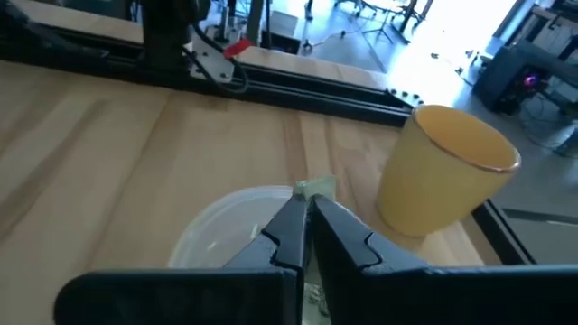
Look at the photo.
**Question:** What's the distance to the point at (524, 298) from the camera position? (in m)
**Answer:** Around 0.036 metres.

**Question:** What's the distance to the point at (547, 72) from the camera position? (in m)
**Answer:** Around 2.520 metres.

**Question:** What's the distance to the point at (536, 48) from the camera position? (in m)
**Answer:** Around 2.691 metres.

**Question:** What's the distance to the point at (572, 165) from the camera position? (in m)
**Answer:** Around 2.335 metres.

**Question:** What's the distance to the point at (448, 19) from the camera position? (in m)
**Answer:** Around 3.831 metres.

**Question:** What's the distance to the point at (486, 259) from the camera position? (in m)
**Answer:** Around 0.277 metres.

